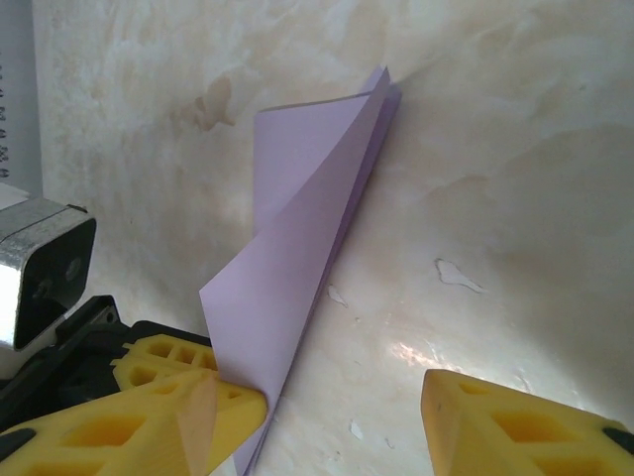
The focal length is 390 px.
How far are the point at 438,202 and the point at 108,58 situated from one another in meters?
0.337

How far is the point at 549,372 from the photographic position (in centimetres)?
10.3

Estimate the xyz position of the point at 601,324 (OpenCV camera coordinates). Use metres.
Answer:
(0.069, 0.020, 0.094)

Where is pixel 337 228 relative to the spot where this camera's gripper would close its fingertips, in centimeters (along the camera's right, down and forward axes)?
(0.6, -4.0, 4.3)

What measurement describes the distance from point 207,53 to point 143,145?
0.357 feet

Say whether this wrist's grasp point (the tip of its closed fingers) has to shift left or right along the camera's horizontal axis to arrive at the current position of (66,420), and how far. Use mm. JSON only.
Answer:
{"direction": "left", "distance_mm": 44}

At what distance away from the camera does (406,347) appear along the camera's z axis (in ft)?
0.444

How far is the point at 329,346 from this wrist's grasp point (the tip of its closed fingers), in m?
0.071

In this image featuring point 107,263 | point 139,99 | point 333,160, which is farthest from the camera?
point 107,263

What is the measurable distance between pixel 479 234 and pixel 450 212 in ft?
0.037

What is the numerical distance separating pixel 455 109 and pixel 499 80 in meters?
0.014

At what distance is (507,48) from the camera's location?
104 millimetres

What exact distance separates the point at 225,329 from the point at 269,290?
0.027 m

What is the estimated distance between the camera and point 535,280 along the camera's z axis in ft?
0.341

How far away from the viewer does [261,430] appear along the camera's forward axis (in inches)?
7.52

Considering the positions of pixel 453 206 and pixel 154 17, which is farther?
pixel 154 17

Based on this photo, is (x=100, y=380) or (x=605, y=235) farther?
(x=100, y=380)

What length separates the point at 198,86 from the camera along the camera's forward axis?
225 mm

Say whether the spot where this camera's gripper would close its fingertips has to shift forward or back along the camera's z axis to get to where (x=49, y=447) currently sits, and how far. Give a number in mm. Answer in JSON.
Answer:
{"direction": "back", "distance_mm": 34}

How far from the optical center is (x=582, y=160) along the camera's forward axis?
0.094 meters

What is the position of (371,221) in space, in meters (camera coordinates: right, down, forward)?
(0.020, -0.008, 0.142)

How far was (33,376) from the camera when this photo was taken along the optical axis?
0.150 metres

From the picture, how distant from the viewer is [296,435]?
18.4cm

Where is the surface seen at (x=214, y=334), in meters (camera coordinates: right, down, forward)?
(-0.041, 0.037, 0.156)

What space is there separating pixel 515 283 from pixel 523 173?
30 millimetres

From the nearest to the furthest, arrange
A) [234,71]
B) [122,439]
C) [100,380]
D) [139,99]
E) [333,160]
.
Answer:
[122,439], [333,160], [100,380], [234,71], [139,99]

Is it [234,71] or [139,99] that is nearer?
[234,71]
